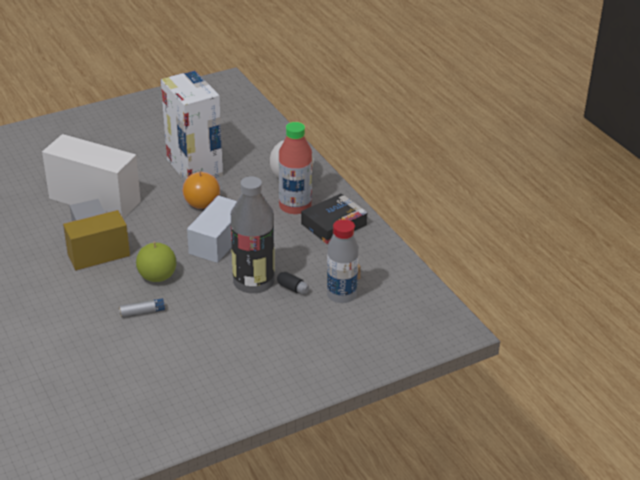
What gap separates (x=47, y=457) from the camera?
1548mm

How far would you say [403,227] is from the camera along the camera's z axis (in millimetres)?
3215

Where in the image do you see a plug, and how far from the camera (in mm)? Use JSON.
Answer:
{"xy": [292, 283], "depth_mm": 1802}

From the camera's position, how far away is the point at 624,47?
340.1 cm

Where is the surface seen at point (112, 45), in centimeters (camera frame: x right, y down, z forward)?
(-69.0, -64.6, 399.0)

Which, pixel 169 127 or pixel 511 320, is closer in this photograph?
pixel 169 127

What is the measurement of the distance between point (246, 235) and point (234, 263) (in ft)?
0.23

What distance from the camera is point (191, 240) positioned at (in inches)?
73.48

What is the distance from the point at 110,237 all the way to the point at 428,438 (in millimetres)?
1046

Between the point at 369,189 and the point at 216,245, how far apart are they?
5.057 feet

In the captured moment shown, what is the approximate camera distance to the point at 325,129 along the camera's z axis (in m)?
3.60

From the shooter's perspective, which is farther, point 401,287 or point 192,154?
point 192,154

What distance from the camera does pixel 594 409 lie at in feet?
8.82

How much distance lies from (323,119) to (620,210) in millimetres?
930

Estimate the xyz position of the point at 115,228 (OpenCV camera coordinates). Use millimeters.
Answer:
(-313, -18, 1836)

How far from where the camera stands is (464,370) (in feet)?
9.13

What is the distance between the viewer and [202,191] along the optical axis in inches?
76.56

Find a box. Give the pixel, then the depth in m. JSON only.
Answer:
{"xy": [212, 231], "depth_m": 1.850}

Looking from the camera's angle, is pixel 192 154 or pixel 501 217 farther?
pixel 501 217
